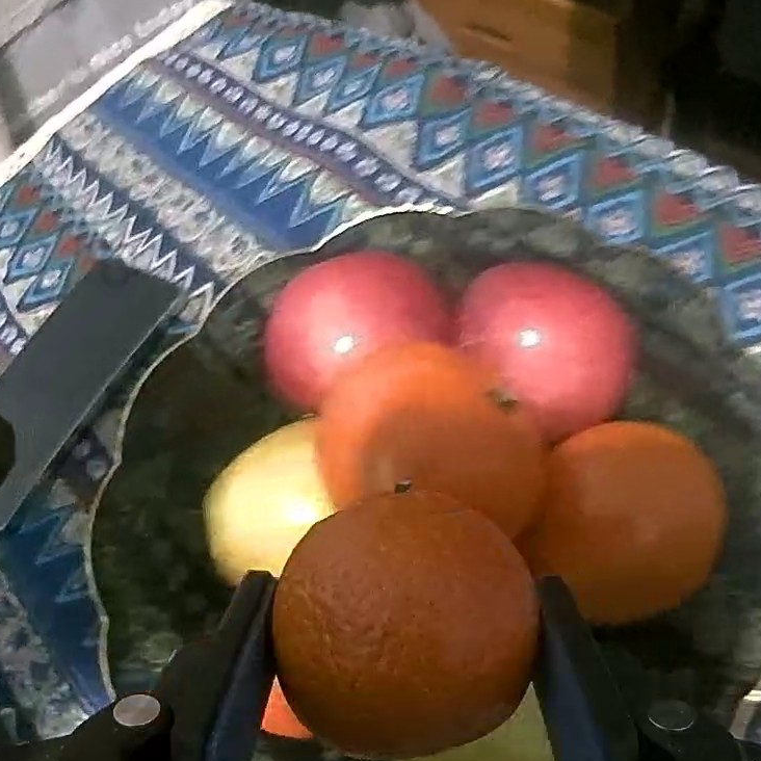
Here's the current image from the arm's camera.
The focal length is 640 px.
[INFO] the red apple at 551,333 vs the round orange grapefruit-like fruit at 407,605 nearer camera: The round orange grapefruit-like fruit.
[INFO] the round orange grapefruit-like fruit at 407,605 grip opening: 4.4cm.
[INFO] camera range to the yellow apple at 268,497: 19.6cm.
